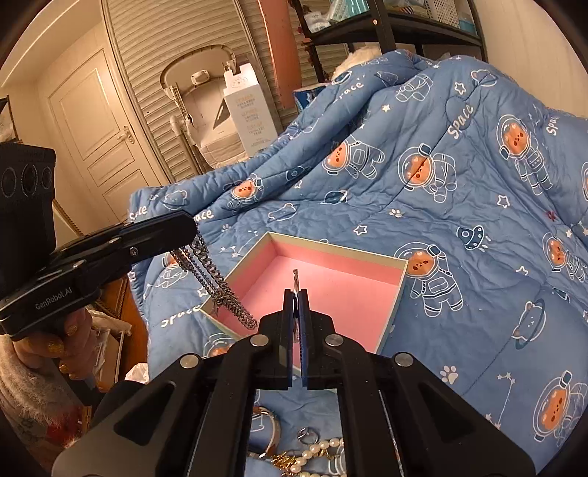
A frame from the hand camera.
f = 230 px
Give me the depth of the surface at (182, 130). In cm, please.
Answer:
Approximately 117.2 centimeters.
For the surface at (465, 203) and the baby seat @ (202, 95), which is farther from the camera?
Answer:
I'd go with the baby seat @ (202, 95).
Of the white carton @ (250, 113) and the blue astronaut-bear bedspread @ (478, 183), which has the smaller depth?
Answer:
The blue astronaut-bear bedspread is the nearer one.
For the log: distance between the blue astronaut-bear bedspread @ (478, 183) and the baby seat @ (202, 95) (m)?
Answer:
It's about 1.482 meters.
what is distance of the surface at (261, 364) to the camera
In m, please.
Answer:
0.070 meters, roughly.
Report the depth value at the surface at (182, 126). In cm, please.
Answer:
It's about 116.2 centimeters away.
